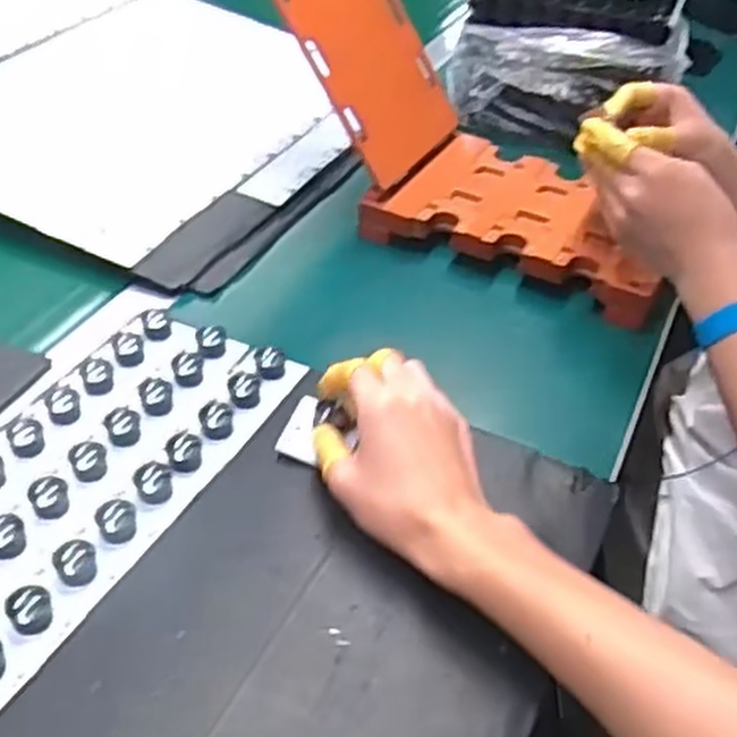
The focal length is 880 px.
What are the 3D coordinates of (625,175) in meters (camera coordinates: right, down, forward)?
(0.181, -0.136, 0.629)

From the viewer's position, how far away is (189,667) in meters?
0.436

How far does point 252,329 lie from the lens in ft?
2.198

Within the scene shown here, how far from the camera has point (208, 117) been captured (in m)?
0.894

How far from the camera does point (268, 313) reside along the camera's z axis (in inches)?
26.93

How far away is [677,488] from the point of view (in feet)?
2.305

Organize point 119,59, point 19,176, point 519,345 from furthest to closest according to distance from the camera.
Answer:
point 119,59 → point 19,176 → point 519,345

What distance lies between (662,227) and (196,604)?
0.401 metres

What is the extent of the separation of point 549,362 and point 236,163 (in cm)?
35.6

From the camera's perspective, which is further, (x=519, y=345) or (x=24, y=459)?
(x=519, y=345)

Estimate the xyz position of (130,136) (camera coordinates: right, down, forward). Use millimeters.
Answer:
(-226, -220, 843)

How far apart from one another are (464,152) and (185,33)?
1.305 ft

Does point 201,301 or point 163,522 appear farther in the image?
point 201,301

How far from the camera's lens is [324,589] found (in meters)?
0.469

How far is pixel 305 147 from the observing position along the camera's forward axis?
0.845 metres

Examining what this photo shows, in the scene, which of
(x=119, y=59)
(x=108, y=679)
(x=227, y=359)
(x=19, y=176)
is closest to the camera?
(x=108, y=679)

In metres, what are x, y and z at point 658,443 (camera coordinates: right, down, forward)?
(0.242, 0.063, 0.738)

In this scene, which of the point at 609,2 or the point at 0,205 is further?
the point at 609,2

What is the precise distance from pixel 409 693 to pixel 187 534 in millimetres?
154

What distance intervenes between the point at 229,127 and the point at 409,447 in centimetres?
51.7

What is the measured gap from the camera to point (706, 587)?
2.214 feet

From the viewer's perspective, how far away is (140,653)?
441 mm

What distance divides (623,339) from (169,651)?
406 mm
